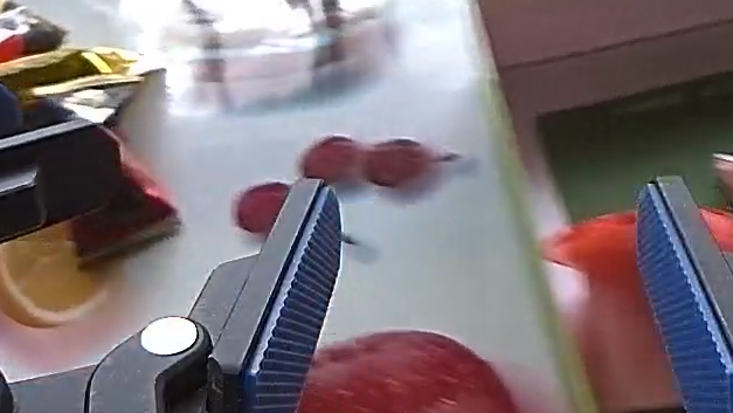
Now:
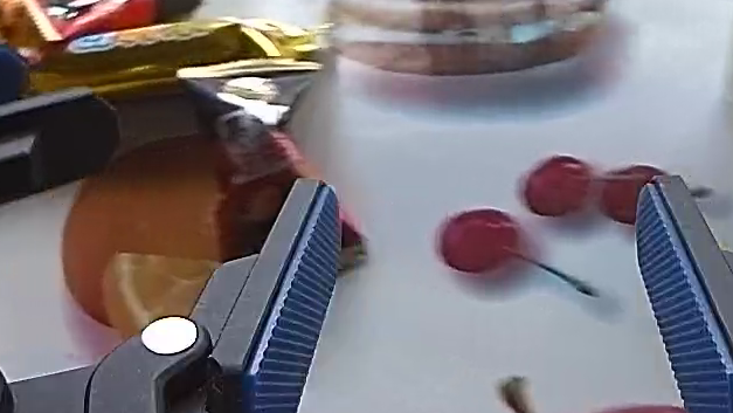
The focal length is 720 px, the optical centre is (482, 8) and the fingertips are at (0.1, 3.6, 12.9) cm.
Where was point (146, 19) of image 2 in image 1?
[15, 54]
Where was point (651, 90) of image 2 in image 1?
[415, 77]
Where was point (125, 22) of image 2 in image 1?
out of view
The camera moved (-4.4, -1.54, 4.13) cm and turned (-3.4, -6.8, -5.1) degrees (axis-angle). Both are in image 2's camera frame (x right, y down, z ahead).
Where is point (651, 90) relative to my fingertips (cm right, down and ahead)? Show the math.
Match in image 1: (415, 77)
Lens distortion: small
Corrected for the turn = (415, 77) rotated by (3.4, 6.8, 5.1) degrees = (497, 31)
Parallax in x = 497 - 651 = -154 px
Pixels from centre = 497 - 482 = 15 px
Depth = (focal length * move right - pixels from centre * move ahead) / parallax = (720 * (-4.4) - 15 * 4.13) / (-154) = (-3168 - 61.95) / (-154) = -3229.95 / (-154) = 21.0 cm
Right of the camera ≈ 5.1 cm
Down from the camera ≈ 2.5 cm
From the fingertips = (right, down, depth) - fingertips = (5.1, 2.5, 21.0) - (0.1, 3.6, 12.9) = (5.0, -1.1, 8.1) cm
Between the fingers? no
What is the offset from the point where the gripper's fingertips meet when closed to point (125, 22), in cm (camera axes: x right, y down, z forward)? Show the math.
Match in image 1: out of view, so can't triangulate
Depth ≈ 22.5 cm
Right of the camera ≈ -12.2 cm
Down from the camera ≈ 0.5 cm
From the fingertips = (right, down, depth) - fingertips = (-12.2, 0.5, 22.5) - (0.1, 3.6, 12.9) = (-12.3, -3.1, 9.6) cm
Between the fingers? no
